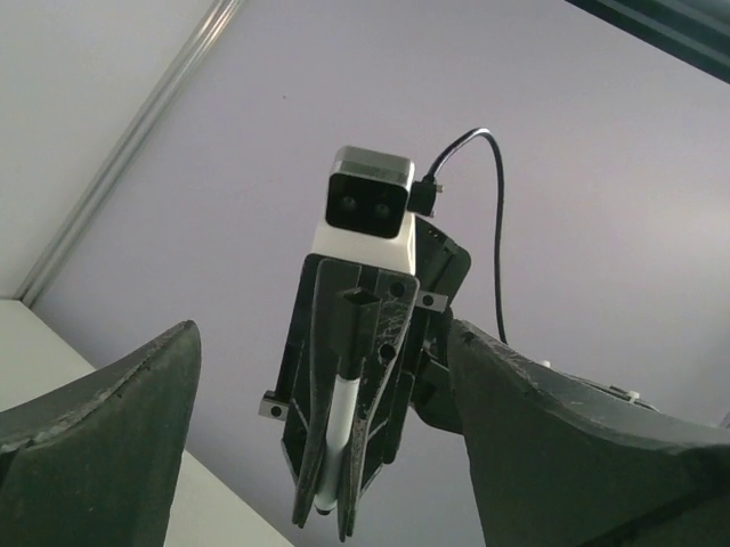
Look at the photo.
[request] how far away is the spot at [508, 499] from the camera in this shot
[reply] Approximately 10.4 cm.
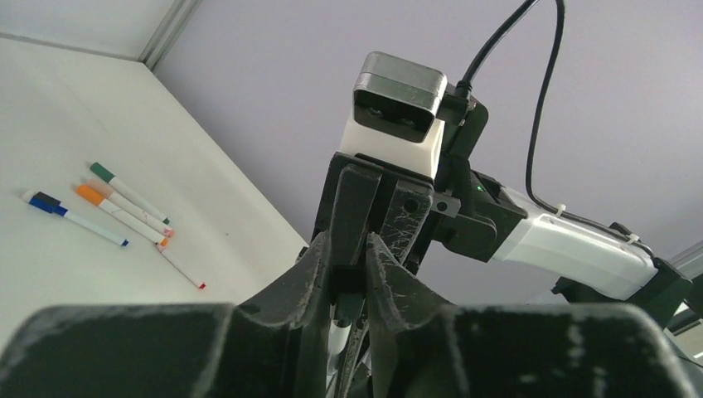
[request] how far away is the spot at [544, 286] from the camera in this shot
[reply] Approximately 71.1 cm.
